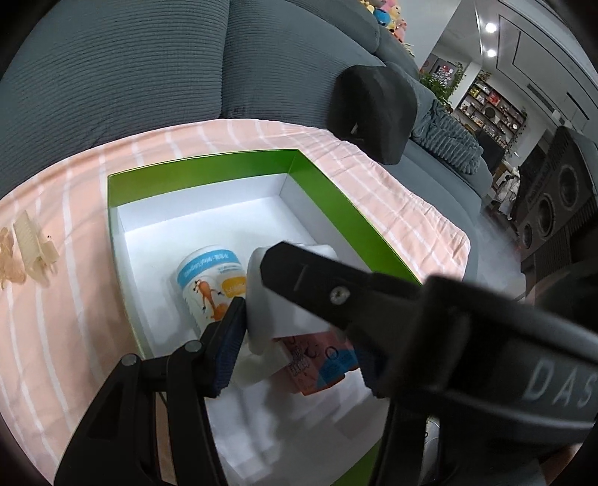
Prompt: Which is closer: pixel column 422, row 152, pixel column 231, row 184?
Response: Pixel column 231, row 184 is nearer the lens.

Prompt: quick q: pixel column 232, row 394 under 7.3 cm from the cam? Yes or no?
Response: no

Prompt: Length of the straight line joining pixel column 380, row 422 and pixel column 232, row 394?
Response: About 13.1 cm apart.

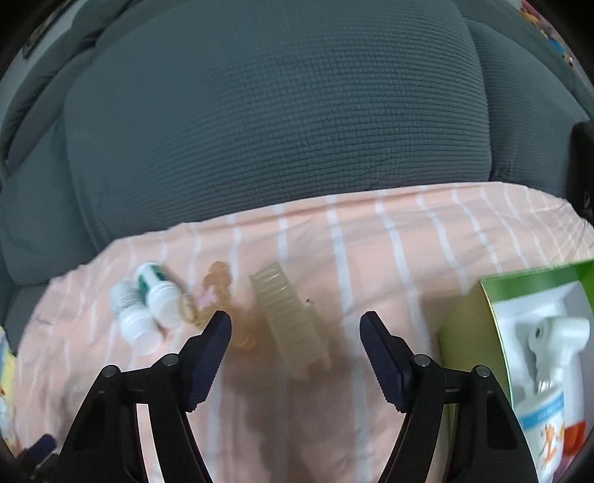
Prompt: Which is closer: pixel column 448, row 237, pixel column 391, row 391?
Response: Pixel column 391, row 391 is nearer the lens.

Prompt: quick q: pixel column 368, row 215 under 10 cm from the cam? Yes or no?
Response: no

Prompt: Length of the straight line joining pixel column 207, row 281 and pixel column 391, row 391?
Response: About 17.2 cm apart.

